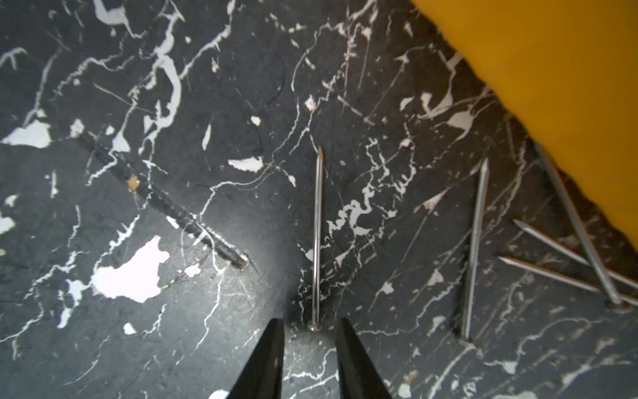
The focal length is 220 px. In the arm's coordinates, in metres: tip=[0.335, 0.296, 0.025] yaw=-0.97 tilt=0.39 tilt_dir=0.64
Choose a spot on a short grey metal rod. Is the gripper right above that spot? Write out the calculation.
Short grey metal rod: at (508, 259)
Going straight down, the gripper lands at: (311, 316)
Offset right in the picture: about 0.086 m
Offset up in the picture: about 0.027 m
Picture right, in the arm's axes = (cos(yaw), sin(yaw)) = (cos(-0.97), sin(-0.97)) = (0.565, -0.825)
Picture up, in the arm's axes = (-sin(yaw), cos(yaw)) = (0.825, 0.565)
Move = offset right * picture right + offset up * picture up = 0.086 * (0.565, -0.825) + 0.027 * (0.825, 0.565) = (0.071, -0.056) m
New position = tip + move = (0.335, 0.296) + (0.071, -0.056) = (0.406, 0.240) m
Length of the move = sqrt(0.071^2 + (-0.056)^2) = 0.090 m
Lined up (within 0.02 m)? 0.090 >= 0.02, so no
